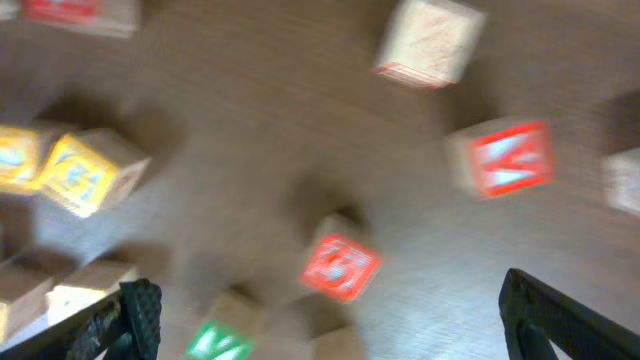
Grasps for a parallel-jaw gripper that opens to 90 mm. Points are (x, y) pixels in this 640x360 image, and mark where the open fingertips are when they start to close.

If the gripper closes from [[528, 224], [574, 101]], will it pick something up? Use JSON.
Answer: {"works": false, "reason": "misses"}

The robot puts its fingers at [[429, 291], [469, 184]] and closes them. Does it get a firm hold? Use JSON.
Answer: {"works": false, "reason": "finger_hits_object"}

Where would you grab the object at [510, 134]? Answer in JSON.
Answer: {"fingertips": [[416, 176], [560, 141]]}

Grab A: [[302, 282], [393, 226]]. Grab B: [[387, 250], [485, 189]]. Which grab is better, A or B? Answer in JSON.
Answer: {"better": "A", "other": "finger_hits_object"}

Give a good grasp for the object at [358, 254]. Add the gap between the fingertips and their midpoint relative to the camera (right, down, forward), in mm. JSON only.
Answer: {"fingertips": [[301, 224], [378, 269]], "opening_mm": 54, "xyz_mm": [11, 39, 191]}

